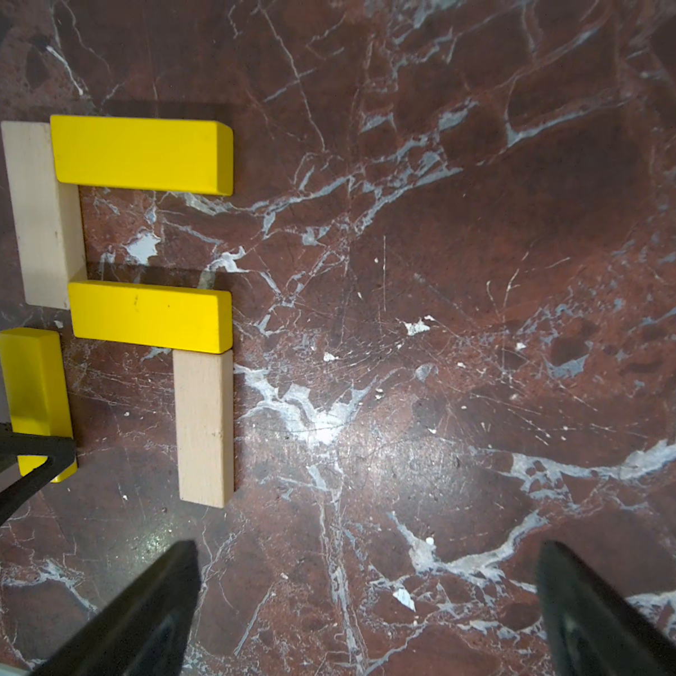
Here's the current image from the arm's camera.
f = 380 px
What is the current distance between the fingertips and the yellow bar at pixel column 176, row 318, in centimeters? 16.0
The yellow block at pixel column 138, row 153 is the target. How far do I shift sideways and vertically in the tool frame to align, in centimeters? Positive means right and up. (-11.4, 8.0)
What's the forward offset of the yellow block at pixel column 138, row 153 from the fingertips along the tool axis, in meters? 0.140
